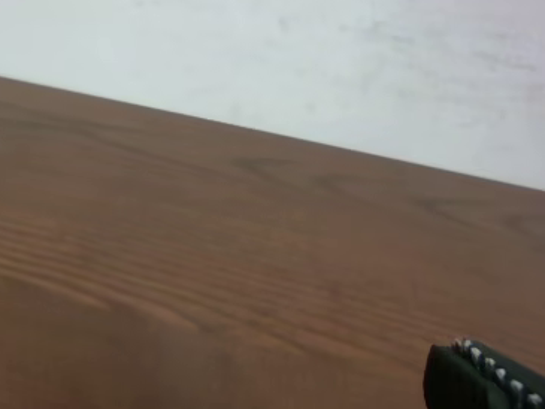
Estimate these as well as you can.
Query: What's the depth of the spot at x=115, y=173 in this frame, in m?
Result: Looks like 0.46 m.
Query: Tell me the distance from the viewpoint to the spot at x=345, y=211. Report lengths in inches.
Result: Roughly 19 in from the viewpoint.
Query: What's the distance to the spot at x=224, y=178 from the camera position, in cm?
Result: About 50 cm.
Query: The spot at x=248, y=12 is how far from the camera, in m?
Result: Depth: 0.55 m.
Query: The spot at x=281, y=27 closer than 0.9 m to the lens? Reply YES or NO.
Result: YES
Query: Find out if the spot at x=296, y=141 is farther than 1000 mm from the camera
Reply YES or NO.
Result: NO
